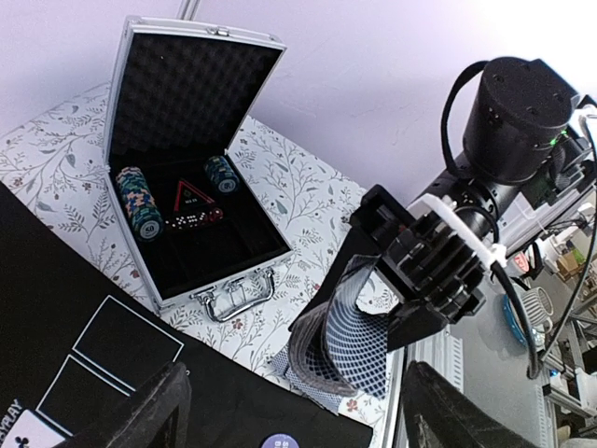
Query: Could you tell me how far to the left or right the case is from the fingers? In cm, please.
Result: left 13.0cm
Query: What's the depth to the case? In cm, please.
Result: 34.7cm
